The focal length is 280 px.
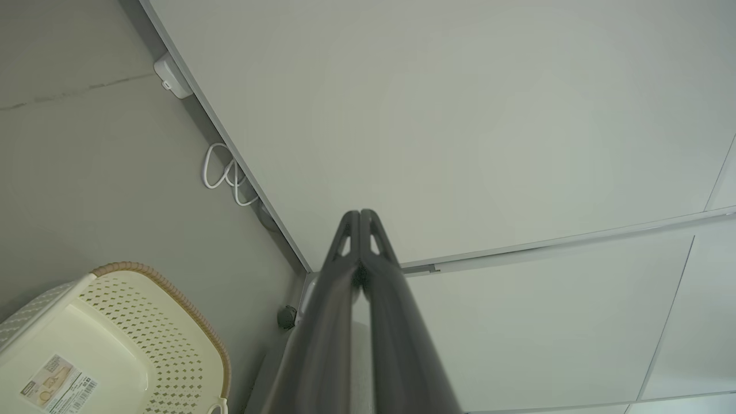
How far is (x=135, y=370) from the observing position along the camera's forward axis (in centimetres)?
44.5

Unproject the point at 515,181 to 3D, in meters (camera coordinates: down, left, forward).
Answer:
(-0.045, -0.381, 0.723)

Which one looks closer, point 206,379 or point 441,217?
point 206,379

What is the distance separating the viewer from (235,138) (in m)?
0.712

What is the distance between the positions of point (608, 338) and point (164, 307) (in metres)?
1.419

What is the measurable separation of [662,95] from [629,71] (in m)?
0.103

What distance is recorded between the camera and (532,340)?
108.1cm

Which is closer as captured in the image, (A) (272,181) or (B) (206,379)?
(B) (206,379)

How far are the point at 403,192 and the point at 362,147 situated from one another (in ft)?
0.557

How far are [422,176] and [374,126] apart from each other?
184 millimetres

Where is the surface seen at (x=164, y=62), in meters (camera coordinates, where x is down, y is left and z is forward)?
(-0.312, 0.469, 0.624)

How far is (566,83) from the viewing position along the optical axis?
22.89 inches

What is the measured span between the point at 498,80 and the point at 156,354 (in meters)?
0.827

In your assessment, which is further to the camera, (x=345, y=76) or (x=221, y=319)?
(x=221, y=319)

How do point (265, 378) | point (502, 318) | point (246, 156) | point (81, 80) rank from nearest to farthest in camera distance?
point (81, 80), point (265, 378), point (246, 156), point (502, 318)

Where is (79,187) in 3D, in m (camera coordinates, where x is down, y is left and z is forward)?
(-0.019, 0.476, 0.439)

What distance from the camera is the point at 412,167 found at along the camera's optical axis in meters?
0.722

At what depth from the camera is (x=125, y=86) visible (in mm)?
550

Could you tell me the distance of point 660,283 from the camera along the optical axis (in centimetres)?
85.7

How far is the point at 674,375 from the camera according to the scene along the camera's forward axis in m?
1.134

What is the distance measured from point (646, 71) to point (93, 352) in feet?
3.661

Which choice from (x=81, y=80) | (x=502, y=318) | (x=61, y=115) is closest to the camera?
(x=61, y=115)

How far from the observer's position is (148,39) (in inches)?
24.44
